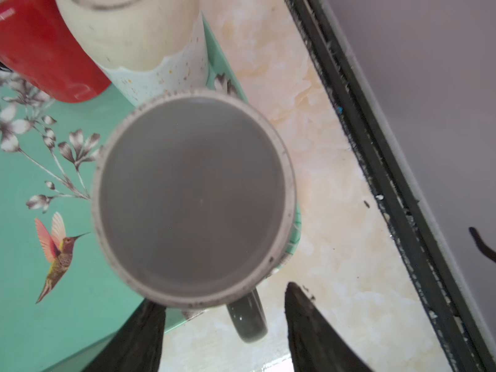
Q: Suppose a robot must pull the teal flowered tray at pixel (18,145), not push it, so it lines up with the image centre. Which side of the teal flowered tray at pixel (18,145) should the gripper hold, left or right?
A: right
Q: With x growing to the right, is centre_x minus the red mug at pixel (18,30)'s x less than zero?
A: no
